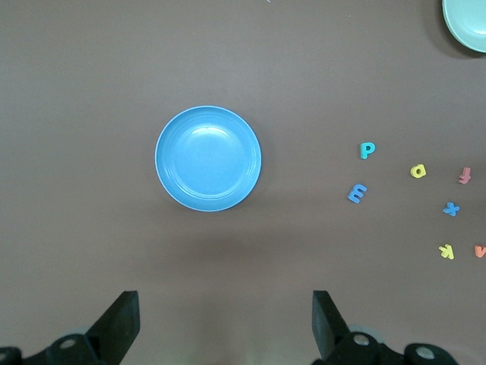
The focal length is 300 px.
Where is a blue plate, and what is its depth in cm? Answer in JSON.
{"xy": [208, 153], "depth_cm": 56.7}
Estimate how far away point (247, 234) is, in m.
0.60
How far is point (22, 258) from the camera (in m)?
0.60
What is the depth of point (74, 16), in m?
0.52
